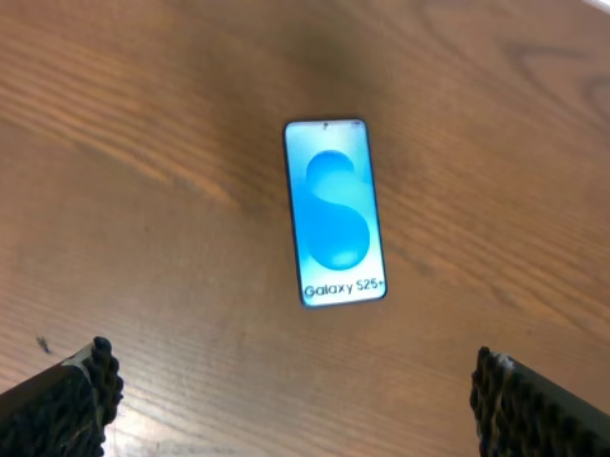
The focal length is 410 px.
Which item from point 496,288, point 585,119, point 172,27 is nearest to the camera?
point 172,27

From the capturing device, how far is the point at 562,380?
383mm

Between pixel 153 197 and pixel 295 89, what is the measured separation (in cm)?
15.3

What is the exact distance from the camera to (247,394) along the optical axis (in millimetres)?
325

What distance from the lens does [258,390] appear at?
327 mm

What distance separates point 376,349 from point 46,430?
302mm

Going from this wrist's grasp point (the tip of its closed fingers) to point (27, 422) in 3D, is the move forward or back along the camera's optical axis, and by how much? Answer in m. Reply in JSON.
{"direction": "back", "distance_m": 0.024}

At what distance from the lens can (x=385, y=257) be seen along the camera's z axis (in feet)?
1.187

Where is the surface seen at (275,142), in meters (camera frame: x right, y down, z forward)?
(-0.026, -0.073, 0.353)

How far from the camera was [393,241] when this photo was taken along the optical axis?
36.5 cm

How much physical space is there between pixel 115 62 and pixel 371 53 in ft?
0.734

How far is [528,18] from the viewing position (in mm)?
422

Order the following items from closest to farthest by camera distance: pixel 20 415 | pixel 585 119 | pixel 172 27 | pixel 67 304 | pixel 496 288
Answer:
pixel 20 415 < pixel 67 304 < pixel 172 27 < pixel 496 288 < pixel 585 119

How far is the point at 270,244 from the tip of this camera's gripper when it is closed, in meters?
0.249

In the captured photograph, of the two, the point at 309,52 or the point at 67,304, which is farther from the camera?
the point at 309,52

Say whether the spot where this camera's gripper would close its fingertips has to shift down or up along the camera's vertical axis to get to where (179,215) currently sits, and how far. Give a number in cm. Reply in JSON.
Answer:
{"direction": "up", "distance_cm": 4.5}

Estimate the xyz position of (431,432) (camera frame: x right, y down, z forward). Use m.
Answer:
(0.108, 0.175, 0.352)

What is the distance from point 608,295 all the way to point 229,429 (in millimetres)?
376

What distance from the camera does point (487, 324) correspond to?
374mm

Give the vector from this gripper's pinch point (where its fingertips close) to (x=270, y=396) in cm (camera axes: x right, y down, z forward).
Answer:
(-2.6, 10.1, 23.3)

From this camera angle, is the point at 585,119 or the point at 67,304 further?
the point at 585,119

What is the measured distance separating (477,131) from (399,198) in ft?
0.349

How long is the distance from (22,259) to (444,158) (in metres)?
0.361

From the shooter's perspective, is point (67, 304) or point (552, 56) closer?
point (67, 304)

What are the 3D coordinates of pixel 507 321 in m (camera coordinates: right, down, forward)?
(0.185, 0.086, 0.378)

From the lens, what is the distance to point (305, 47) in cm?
36.9

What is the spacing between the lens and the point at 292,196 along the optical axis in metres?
0.343
